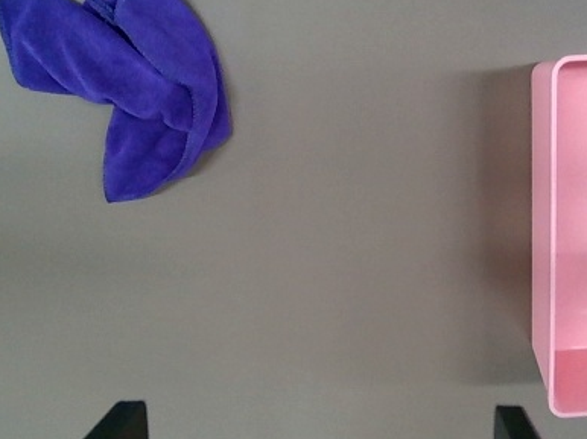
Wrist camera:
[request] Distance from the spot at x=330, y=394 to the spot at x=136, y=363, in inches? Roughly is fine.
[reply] 8 inches
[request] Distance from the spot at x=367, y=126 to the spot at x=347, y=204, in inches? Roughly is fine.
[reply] 3 inches
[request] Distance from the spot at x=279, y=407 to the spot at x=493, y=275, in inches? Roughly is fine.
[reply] 11 inches
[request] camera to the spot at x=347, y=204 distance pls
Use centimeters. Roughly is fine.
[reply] 59 centimeters
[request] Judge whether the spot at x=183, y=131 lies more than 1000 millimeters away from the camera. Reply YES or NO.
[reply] NO
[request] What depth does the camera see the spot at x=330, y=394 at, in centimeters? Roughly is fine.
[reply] 65 centimeters
